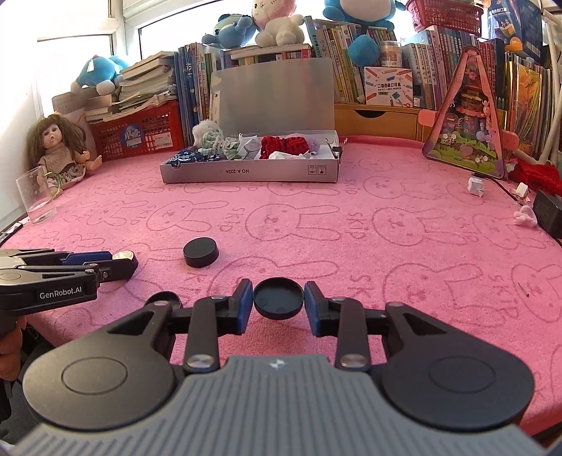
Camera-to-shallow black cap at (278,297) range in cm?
15.1cm
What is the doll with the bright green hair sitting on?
The doll's hair is brown, not green; it sits on the table.
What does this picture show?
A robot gripper reaches over a pink patterned table with round black discs on it, with books, stuffed toys, a doll and red baskets towards the back.
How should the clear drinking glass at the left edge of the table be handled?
Grip it gently and keep it steady, since glass can break if squeezed or dropped.
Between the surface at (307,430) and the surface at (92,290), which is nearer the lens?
The surface at (307,430)
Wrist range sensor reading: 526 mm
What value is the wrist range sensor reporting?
The wrist range sensor is reporting 526 mm.
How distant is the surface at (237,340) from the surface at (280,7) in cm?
75.7cm
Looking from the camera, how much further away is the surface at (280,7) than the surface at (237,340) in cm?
37.0cm
